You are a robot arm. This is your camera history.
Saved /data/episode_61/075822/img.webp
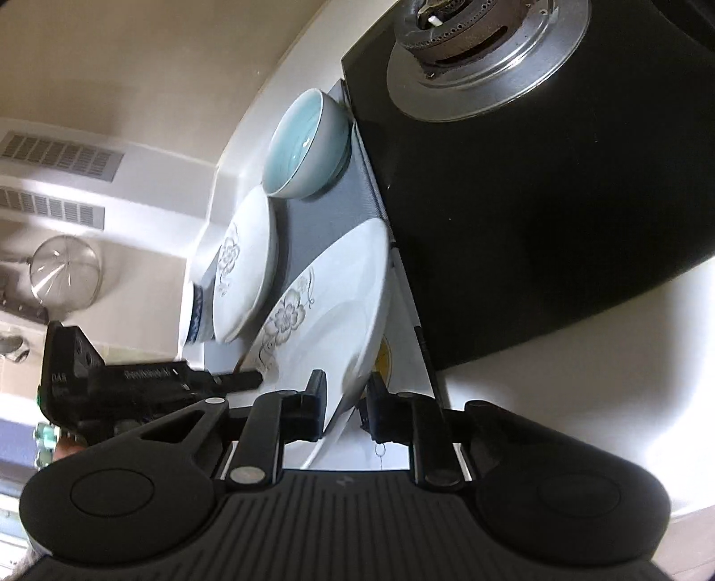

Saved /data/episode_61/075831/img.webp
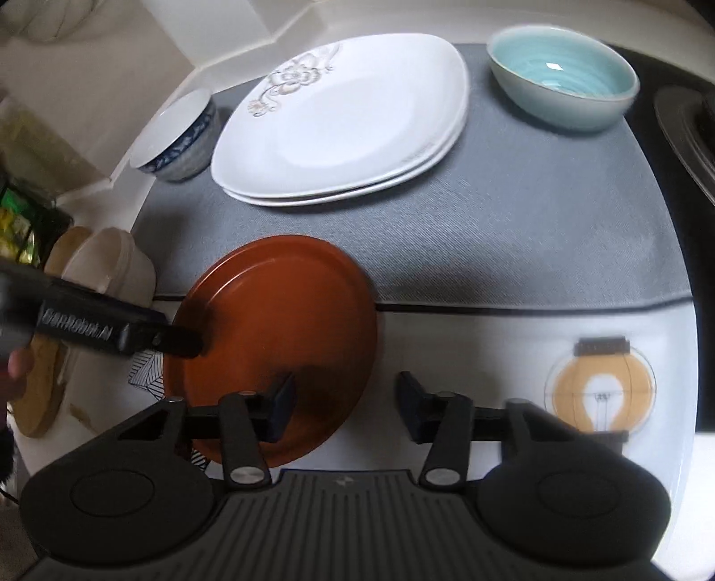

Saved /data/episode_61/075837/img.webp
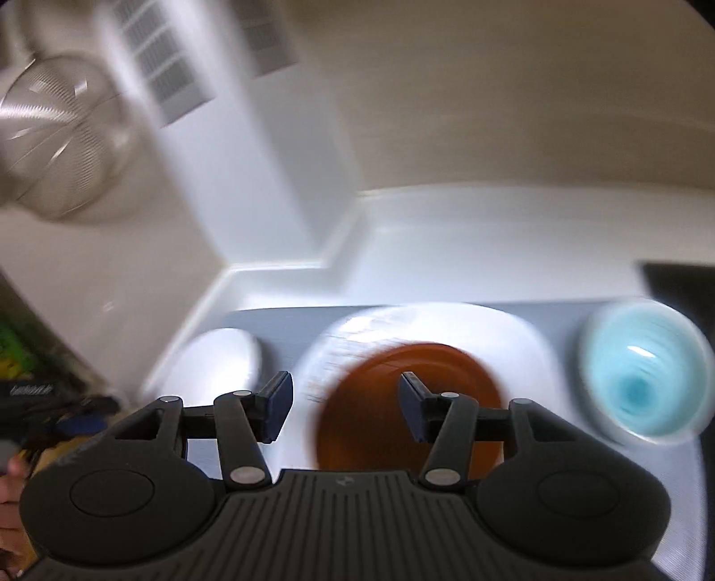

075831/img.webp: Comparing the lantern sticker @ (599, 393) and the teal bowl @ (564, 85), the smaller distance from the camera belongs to the lantern sticker.
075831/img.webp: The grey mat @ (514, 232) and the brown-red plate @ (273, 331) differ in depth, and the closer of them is the grey mat.
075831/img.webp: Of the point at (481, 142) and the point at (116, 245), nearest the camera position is the point at (481, 142).
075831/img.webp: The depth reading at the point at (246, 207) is 0.254 meters.
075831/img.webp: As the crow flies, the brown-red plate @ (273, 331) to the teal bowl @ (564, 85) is 0.306 meters.
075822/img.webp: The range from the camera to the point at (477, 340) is 0.158 meters.
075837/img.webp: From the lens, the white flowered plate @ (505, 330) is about 0.247 meters away.
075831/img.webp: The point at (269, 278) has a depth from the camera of 0.214 meters.
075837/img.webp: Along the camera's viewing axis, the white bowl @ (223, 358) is 0.308 meters out.
